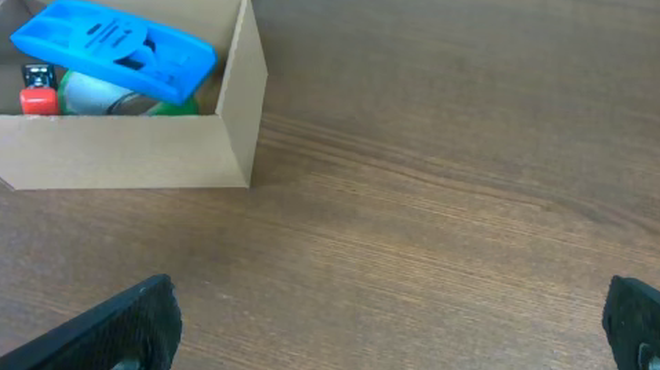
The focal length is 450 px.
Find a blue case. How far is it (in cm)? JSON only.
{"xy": [86, 37], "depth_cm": 33.3}
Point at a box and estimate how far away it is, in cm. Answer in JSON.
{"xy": [48, 147], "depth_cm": 32.0}
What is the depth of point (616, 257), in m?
0.37
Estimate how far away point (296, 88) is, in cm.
45.0
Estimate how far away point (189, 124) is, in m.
0.30
